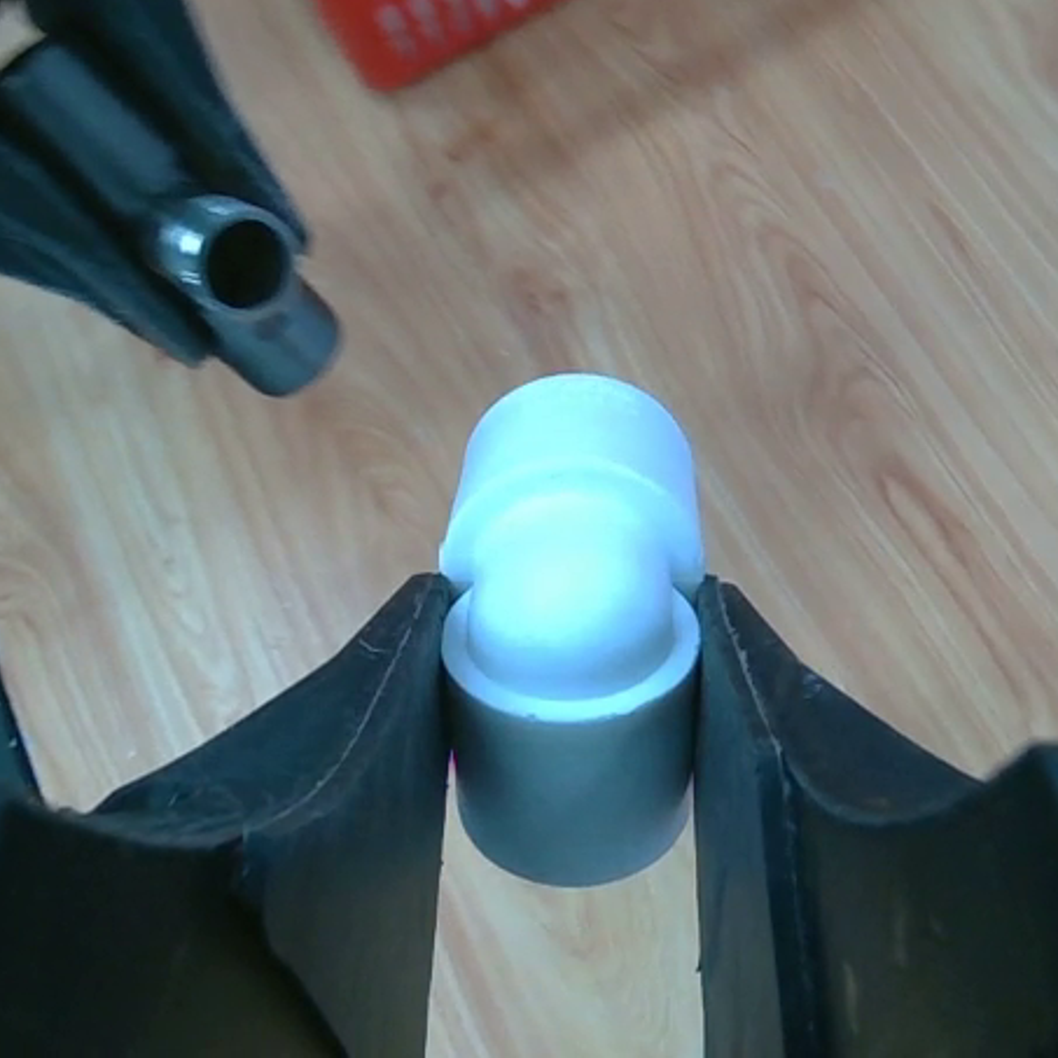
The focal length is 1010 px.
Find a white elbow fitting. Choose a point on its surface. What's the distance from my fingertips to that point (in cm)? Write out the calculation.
Where the fingertips would meet: at (528, 613), depth ≈ 14.9 cm
White elbow fitting: at (575, 526), depth ≈ 12.9 cm
Ahead = object depth - fingertip depth = 12.9 - 14.9 = -2.0 cm
Right of the fingertips ≈ 0.7 cm
Down from the fingertips ≈ -1.3 cm
Total distance = √(ahead² + right² + down²) = √((-2.0)² + 0.7² + (-1.3)²) = 2.5 cm
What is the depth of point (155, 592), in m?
0.415
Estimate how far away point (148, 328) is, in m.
0.203
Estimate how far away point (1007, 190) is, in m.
0.437
